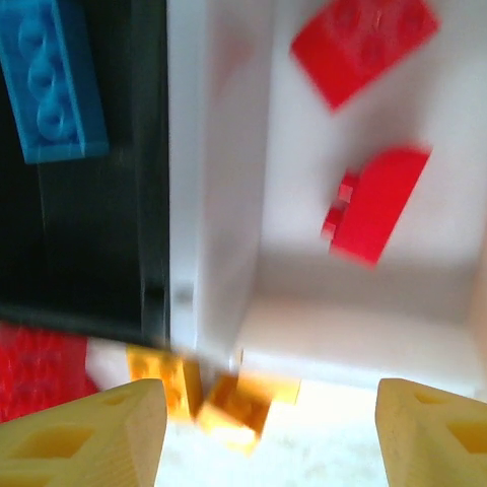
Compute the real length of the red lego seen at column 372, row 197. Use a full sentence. The object referred to as the red lego seen at column 372, row 197 is roughly 4.3 centimetres long.
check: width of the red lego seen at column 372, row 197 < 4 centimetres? Yes.
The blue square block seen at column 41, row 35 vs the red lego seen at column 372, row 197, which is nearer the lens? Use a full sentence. Checking the blue square block seen at column 41, row 35 against the red lego seen at column 372, row 197, the one with less depth is the red lego.
